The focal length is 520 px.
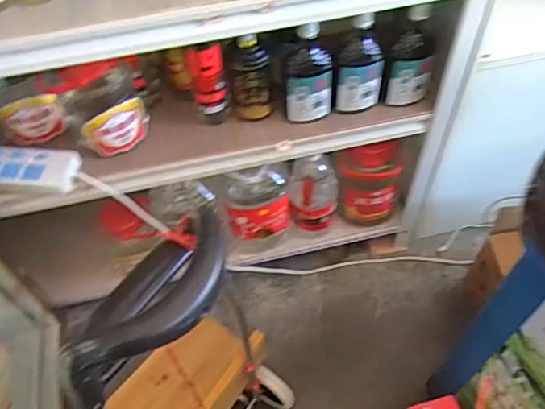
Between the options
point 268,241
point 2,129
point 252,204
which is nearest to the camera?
point 2,129

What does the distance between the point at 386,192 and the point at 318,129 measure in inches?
11.95

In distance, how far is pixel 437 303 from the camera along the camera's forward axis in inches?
52.41

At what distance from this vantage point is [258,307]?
1.340 m

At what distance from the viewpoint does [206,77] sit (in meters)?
0.906

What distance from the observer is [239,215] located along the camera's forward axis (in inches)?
47.56

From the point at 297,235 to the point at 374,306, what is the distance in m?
0.265

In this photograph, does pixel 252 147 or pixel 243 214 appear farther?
pixel 243 214

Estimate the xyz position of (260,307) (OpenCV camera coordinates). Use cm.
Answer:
(-3.0, 26.5, 133.9)

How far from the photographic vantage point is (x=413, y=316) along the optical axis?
1.311 meters

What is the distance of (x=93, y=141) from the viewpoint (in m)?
0.917

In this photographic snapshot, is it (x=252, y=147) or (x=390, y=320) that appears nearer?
(x=252, y=147)

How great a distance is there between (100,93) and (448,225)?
0.988m

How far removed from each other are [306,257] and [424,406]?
52.0 cm

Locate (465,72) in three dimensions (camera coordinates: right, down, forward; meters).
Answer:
(0.344, -0.235, 0.924)

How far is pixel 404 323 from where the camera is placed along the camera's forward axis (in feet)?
4.253

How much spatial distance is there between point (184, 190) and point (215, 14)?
0.469m

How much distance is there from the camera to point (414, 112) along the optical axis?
3.369 ft

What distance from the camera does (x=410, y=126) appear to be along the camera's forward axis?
104.6 cm

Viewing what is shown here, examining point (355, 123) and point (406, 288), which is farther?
point (406, 288)

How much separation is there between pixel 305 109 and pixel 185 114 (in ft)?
0.837

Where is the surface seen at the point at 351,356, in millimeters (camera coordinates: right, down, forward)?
(194, 371, 1267)

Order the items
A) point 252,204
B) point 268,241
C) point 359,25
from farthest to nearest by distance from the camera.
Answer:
point 268,241 > point 252,204 > point 359,25
